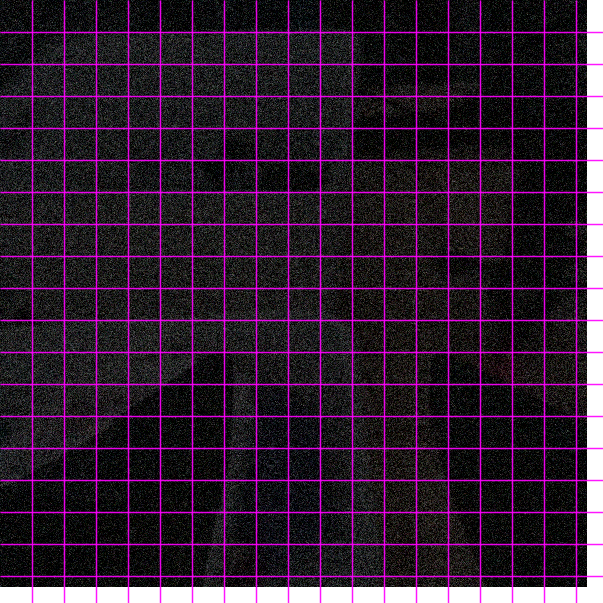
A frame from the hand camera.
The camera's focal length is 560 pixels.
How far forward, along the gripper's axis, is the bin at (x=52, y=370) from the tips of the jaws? 23.4 centimeters
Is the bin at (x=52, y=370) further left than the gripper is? yes
